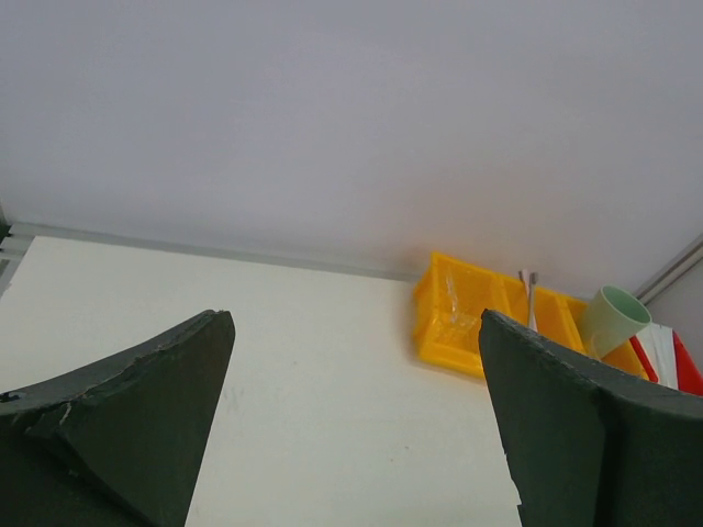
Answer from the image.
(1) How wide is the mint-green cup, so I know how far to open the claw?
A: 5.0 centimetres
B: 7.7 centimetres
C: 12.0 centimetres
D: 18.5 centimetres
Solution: B
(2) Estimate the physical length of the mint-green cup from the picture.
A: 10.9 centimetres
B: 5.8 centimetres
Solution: A
